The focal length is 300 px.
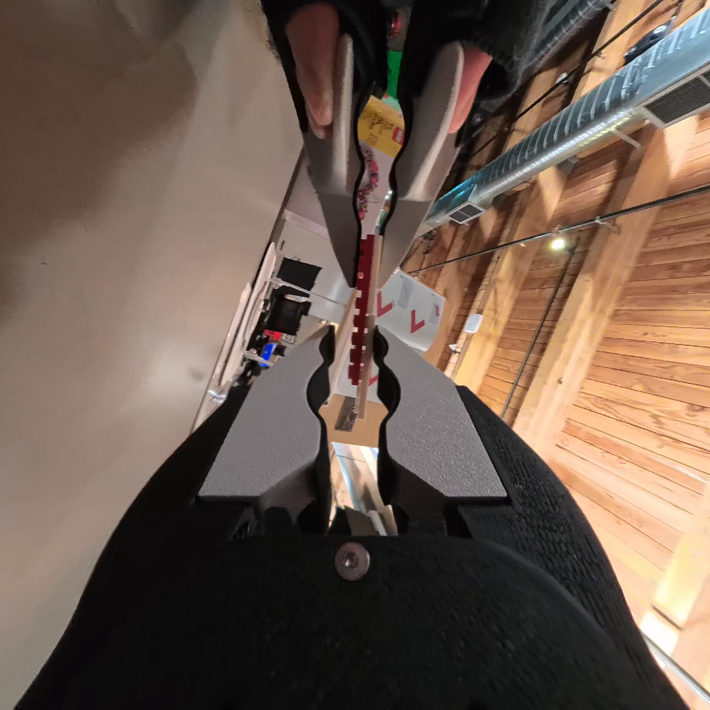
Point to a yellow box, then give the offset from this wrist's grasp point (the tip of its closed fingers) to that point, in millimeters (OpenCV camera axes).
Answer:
[380,122], offset (39, -340, 300)

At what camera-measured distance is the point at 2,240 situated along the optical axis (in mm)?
61

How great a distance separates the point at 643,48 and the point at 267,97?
400.6cm

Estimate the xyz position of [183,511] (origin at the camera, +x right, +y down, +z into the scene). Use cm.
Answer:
(-3.5, 3.2, 6.2)

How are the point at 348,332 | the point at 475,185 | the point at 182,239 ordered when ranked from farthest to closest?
1. the point at 475,185
2. the point at 348,332
3. the point at 182,239

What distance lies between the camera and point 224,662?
4.0 centimetres

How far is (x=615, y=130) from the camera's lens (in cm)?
244.2

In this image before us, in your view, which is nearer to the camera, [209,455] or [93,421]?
[209,455]

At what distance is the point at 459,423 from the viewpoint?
8.2 centimetres

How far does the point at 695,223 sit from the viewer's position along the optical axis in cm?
225.8

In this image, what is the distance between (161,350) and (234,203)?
0.109 metres

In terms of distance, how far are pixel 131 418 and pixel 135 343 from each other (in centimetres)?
5.2

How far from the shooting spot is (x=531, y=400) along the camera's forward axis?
2644mm

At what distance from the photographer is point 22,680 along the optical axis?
0.143 m

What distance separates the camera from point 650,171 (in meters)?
2.436

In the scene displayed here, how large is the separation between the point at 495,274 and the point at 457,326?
126.2 cm

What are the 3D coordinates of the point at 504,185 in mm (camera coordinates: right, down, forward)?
(1817, -2060, 3619)
